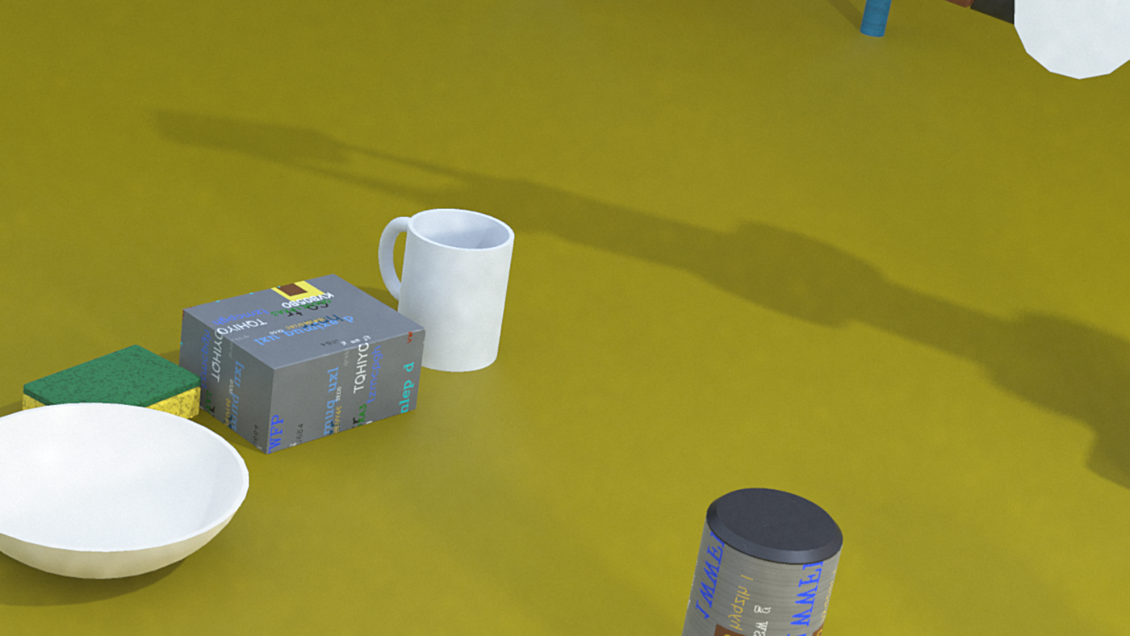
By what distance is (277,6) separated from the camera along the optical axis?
2.008m

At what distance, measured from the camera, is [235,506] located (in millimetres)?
1029

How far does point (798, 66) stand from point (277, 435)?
41.96 inches

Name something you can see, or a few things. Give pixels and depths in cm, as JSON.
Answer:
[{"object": "mug", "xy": [451, 283], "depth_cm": 127.8}]

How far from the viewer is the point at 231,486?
3.501 feet

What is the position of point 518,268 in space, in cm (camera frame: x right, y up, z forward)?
(-3.5, 3.7, 148.0)

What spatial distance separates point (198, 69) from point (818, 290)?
630mm

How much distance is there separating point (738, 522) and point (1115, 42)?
0.470 metres

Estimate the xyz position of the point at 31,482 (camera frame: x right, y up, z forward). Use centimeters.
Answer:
(-29.3, -9.0, 107.9)

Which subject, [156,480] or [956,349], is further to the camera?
[956,349]

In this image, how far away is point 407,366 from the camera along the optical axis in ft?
4.020

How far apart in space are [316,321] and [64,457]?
7.30 inches

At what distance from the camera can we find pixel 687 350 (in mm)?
1389

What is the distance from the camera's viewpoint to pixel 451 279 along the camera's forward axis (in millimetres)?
1277

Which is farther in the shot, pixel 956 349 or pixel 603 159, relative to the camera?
pixel 603 159

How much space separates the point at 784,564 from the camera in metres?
0.907

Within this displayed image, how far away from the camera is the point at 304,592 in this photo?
1.040 m

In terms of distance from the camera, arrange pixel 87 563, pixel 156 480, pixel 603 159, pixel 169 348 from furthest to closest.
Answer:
pixel 603 159, pixel 169 348, pixel 156 480, pixel 87 563
